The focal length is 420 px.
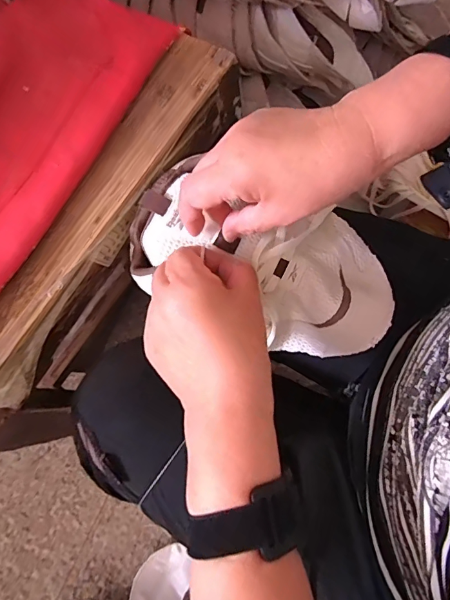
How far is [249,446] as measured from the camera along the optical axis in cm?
25.3

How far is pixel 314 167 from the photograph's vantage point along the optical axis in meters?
0.240

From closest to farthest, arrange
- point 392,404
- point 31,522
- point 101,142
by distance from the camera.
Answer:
1. point 392,404
2. point 101,142
3. point 31,522

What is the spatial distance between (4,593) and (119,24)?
2.794 feet

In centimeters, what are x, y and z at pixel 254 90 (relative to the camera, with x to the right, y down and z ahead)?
(4.6, -31.9, 60.0)

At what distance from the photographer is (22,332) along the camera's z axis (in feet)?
1.140

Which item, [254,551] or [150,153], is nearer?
[254,551]

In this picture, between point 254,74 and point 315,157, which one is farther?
point 254,74

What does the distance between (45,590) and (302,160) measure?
0.816 meters

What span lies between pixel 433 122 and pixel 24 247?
0.311 m

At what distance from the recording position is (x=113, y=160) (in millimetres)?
368

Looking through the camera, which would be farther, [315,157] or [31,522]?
[31,522]

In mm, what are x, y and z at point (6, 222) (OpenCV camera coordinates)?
(-178, -66, 347)

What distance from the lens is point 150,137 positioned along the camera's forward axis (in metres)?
0.371

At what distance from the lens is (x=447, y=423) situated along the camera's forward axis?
267mm

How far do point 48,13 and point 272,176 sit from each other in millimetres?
323

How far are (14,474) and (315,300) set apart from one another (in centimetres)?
68.7

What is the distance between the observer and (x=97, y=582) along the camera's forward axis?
0.732 metres

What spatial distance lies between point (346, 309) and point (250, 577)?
18.7 cm

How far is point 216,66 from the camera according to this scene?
0.386 meters

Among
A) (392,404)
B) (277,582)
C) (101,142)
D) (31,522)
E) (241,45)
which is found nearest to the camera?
(277,582)

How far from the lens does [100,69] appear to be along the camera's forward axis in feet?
1.219

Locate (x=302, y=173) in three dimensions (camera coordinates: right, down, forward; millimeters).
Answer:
(47, -77, 243)
